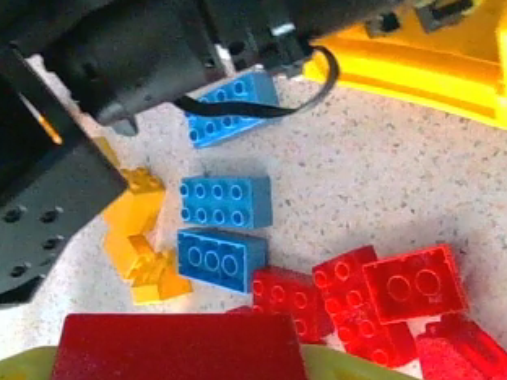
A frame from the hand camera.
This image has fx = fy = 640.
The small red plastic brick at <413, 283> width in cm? Around 3.2 cm
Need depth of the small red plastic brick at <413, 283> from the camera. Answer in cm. Around 31.3 cm
